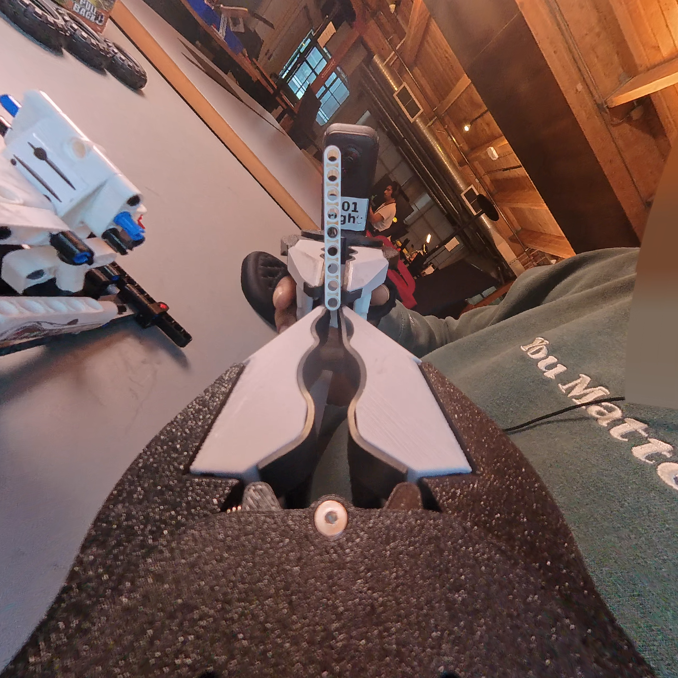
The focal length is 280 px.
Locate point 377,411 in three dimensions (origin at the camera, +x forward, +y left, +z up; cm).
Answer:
(7.9, -1.1, -2.0)

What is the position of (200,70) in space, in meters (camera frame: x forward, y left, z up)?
(0.702, 0.341, 0.664)

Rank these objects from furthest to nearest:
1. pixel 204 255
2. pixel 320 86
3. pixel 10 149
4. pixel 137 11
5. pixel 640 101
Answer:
pixel 320 86, pixel 640 101, pixel 137 11, pixel 204 255, pixel 10 149

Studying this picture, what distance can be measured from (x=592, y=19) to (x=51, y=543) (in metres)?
4.721

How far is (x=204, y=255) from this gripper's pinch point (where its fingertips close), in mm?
205

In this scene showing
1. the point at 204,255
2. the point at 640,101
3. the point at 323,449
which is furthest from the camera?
the point at 640,101

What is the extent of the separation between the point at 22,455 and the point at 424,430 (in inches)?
5.92

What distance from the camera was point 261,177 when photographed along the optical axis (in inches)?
23.67

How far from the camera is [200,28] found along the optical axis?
95.01 inches

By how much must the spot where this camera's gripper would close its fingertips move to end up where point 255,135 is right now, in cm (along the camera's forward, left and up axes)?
(58.4, 21.5, 51.2)

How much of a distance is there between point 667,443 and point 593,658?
16.4 cm

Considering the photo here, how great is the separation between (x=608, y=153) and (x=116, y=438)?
469.1 centimetres

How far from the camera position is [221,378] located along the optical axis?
0.090m

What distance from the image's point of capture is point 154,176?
306 mm

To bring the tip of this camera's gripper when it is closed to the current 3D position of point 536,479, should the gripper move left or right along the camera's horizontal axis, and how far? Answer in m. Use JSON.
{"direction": "right", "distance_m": 0.044}

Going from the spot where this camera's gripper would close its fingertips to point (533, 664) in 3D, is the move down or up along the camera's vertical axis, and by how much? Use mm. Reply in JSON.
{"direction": "down", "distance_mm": 57}

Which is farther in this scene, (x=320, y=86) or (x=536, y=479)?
(x=320, y=86)

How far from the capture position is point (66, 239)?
0.289ft

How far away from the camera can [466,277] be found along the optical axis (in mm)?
1183

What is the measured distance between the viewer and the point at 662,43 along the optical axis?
243.9cm

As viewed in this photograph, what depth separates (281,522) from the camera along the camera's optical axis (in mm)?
52

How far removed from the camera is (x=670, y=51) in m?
2.430

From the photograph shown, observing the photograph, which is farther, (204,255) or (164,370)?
(204,255)

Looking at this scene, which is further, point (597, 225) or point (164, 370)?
point (597, 225)

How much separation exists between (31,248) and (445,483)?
5.60 inches

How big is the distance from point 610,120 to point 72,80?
4571 mm

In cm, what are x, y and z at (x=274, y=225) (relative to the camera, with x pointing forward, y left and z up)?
(51.4, 11.7, 20.5)
